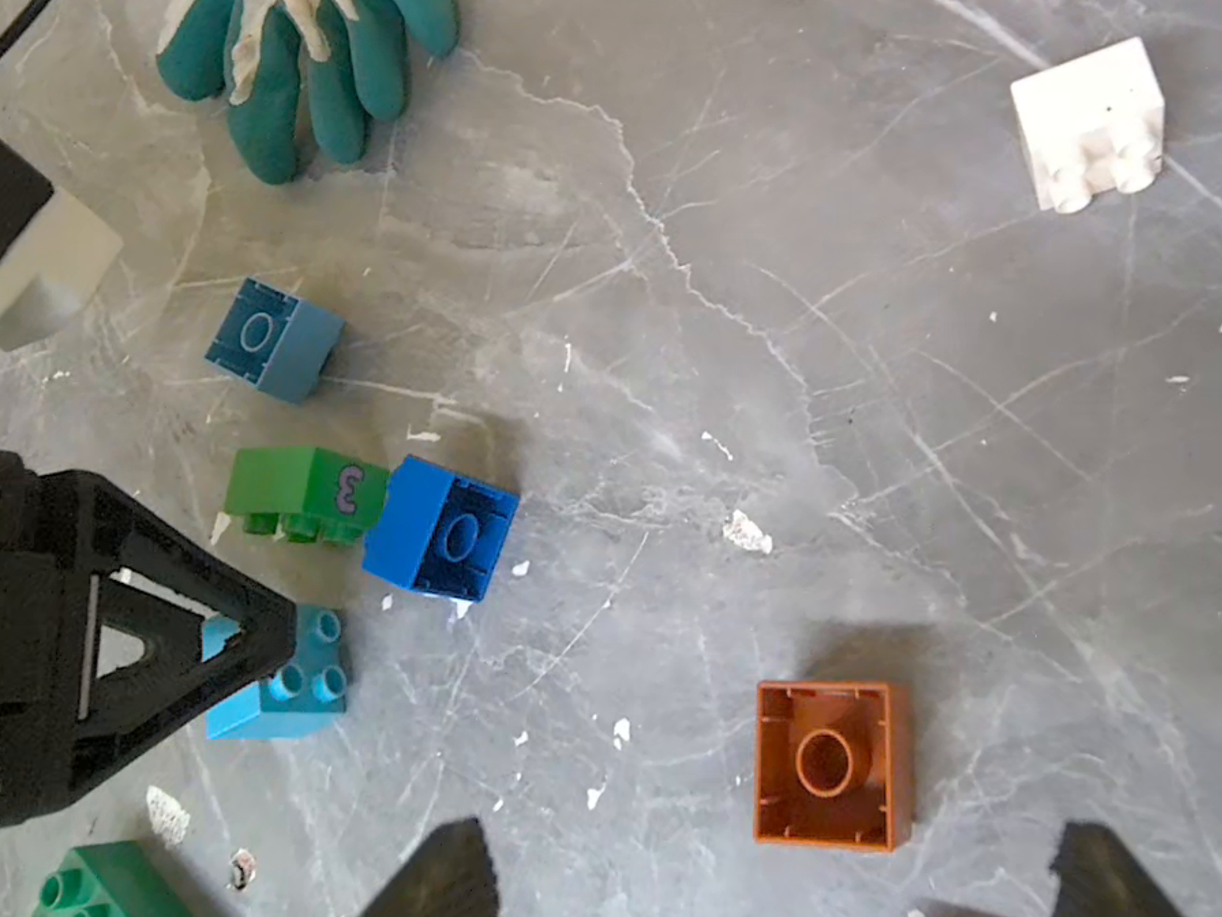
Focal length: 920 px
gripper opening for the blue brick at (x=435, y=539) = 4cm
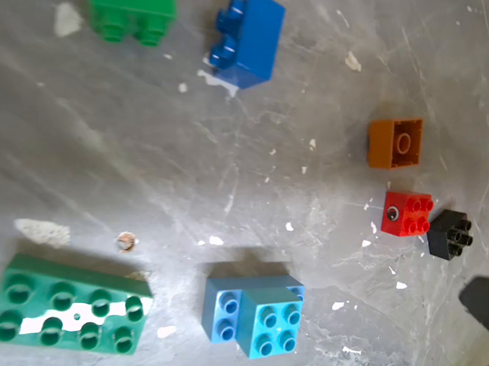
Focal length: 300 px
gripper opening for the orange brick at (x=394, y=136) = 4cm
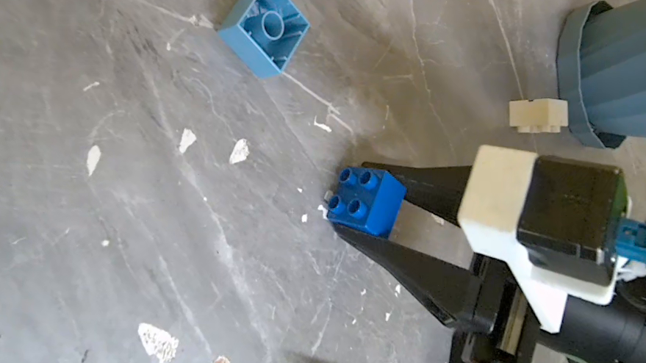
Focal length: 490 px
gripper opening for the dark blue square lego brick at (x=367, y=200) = 3cm
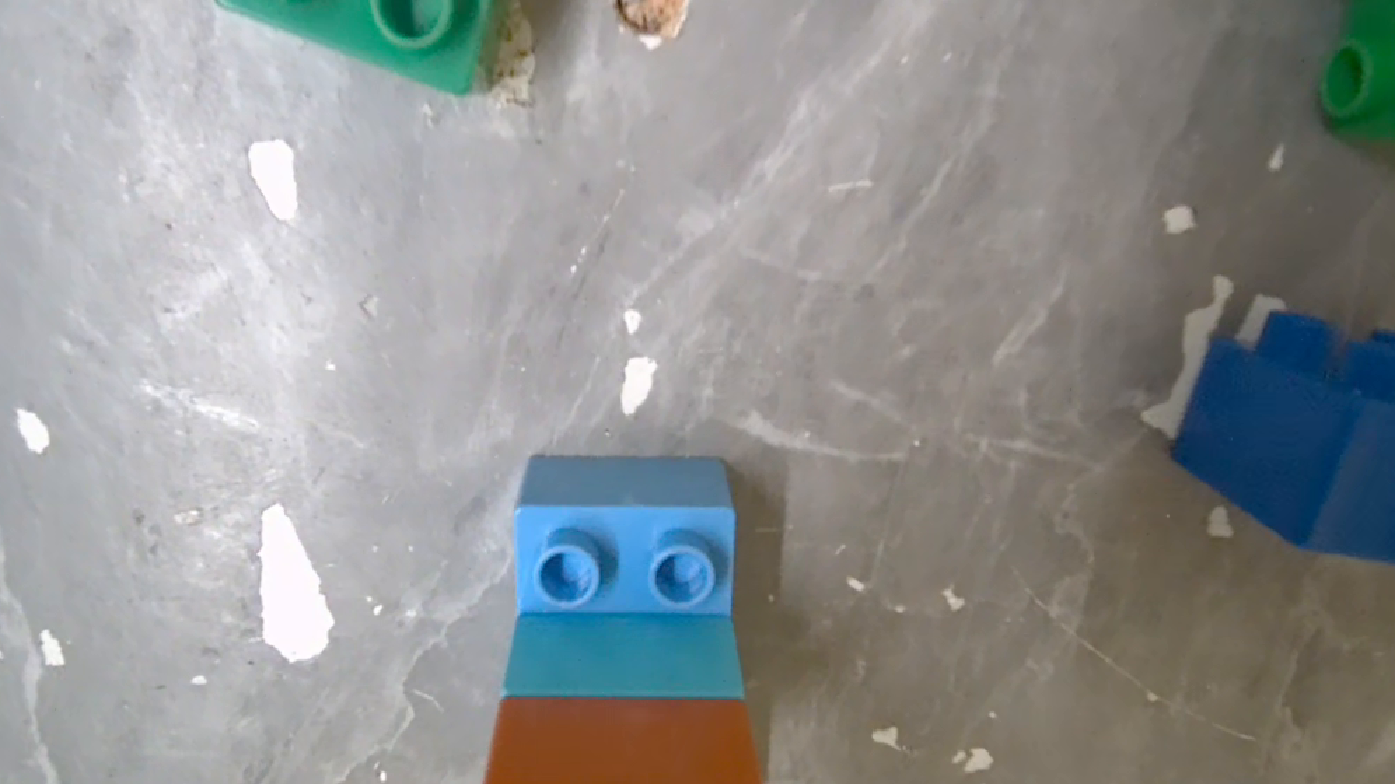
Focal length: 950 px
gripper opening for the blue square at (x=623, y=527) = 2cm
